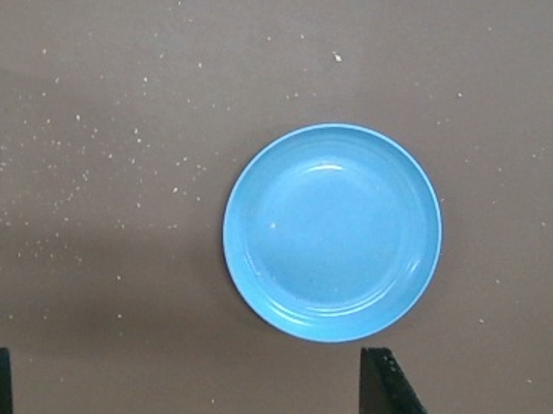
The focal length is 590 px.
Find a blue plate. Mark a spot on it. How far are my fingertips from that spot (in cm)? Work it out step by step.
Where the fingertips would meet: at (188, 360), depth ≈ 16.4 cm
Blue plate: at (333, 213), depth ≈ 54.7 cm
Ahead = object depth - fingertip depth = 54.7 - 16.4 = 38.3 cm
Right of the fingertips ≈ 11.1 cm
Down from the fingertips ≈ 0.9 cm
Total distance = √(ahead² + right² + down²) = √(38.3² + 11.1² + 0.9²) = 39.9 cm
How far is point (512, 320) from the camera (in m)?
0.567
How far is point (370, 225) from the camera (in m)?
0.548
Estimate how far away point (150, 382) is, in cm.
55.2
